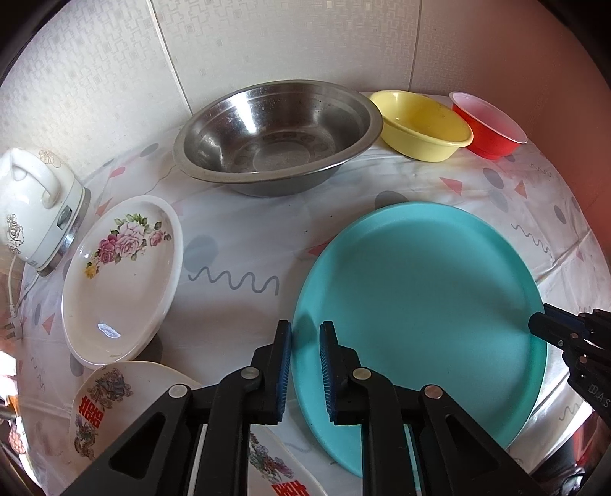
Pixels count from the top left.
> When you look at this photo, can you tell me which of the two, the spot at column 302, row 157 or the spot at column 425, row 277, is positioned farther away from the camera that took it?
the spot at column 302, row 157
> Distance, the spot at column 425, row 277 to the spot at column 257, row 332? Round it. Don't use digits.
twelve centimetres
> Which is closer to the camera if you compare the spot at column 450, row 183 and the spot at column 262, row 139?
the spot at column 450, row 183
